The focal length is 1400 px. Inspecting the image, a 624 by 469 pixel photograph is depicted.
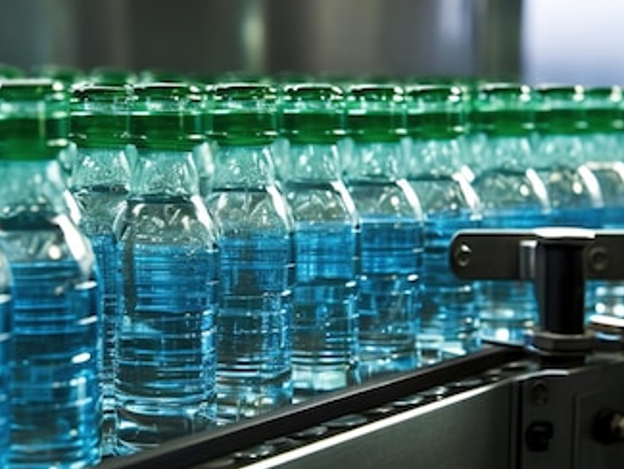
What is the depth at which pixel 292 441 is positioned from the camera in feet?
3.67

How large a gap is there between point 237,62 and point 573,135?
7.76 feet

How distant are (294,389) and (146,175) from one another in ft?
0.84

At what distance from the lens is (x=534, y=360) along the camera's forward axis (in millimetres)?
1462

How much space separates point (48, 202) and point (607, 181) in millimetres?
1052

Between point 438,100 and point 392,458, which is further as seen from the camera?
point 438,100

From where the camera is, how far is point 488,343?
151 cm

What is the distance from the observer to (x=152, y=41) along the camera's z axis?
3.95 metres

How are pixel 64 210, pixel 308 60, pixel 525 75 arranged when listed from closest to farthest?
pixel 64 210 → pixel 308 60 → pixel 525 75

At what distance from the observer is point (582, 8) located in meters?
5.28

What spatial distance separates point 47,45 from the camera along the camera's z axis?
3759 mm

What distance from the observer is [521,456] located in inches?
55.0

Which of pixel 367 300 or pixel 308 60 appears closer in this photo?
pixel 367 300

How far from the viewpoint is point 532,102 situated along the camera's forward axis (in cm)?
169

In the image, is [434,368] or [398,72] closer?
[434,368]

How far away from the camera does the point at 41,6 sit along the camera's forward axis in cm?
373

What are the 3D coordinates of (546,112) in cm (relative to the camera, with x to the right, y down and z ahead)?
(28, -15, 172)

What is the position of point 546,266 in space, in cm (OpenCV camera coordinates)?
(24, 3, 144)

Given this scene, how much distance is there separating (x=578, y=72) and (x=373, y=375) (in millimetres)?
4094

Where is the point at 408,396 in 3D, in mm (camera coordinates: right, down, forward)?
(88, 149, 1291)

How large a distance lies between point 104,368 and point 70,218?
188 millimetres

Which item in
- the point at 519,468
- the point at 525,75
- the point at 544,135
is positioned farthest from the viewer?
the point at 525,75

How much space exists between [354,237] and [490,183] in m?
0.40
